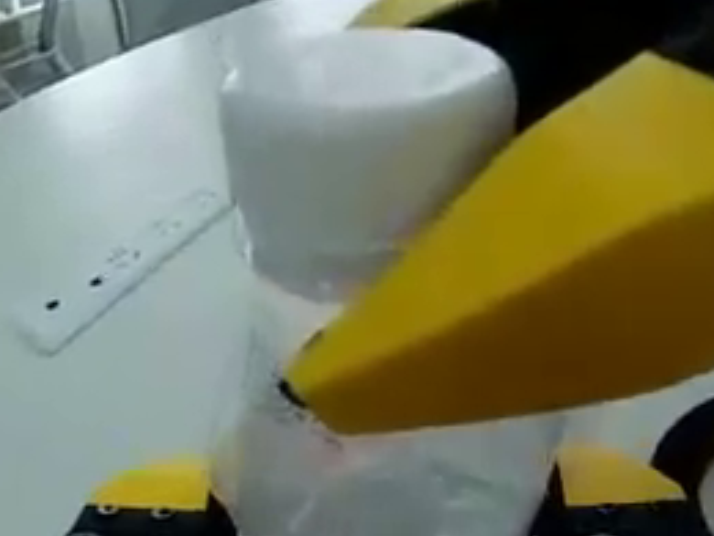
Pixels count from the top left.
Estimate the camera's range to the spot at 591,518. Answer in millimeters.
83 mm
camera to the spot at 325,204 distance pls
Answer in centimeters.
5.4 cm
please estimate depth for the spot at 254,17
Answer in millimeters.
1095 mm
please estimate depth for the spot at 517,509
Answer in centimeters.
8.3 cm
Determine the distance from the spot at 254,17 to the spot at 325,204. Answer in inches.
46.2 in
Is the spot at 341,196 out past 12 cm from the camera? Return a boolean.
false
